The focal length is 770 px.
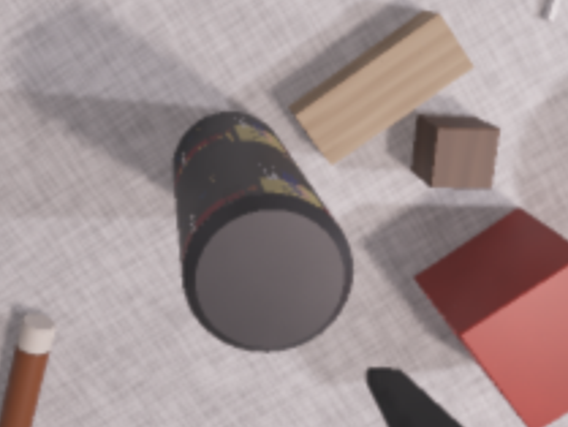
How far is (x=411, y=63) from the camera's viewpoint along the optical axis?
0.340m

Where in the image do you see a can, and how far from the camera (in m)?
[254,237], 0.232 m

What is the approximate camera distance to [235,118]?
33.5cm

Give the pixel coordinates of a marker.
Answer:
[17,417]

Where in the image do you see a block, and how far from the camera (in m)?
[381,85], 0.341 m

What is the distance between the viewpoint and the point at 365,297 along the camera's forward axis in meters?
0.396

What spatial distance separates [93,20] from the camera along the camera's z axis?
13.02 inches

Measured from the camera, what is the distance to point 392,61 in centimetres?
33.8

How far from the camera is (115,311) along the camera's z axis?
37.8 cm

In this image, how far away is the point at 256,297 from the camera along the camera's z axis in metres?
0.239

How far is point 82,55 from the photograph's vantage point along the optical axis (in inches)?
13.19

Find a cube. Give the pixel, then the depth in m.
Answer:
(455, 150), 0.349 m
